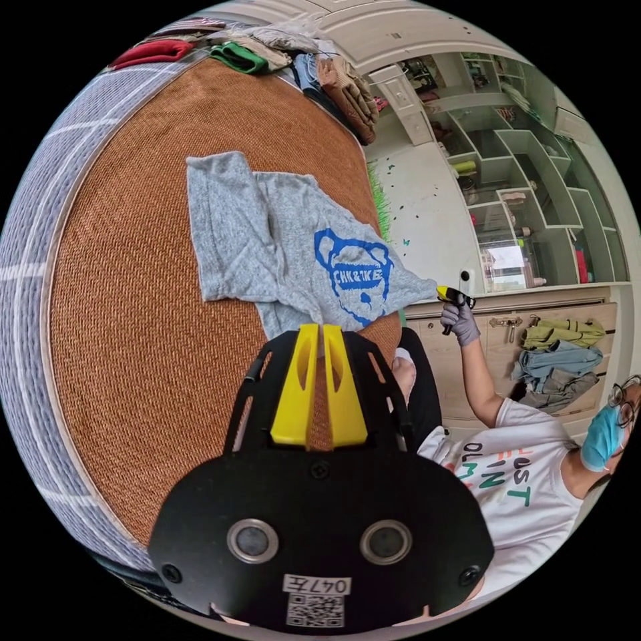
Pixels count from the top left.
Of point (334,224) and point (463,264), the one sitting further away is point (463,264).
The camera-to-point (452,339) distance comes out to 1.82 m.
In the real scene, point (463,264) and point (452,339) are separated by 0.87 m, point to point.
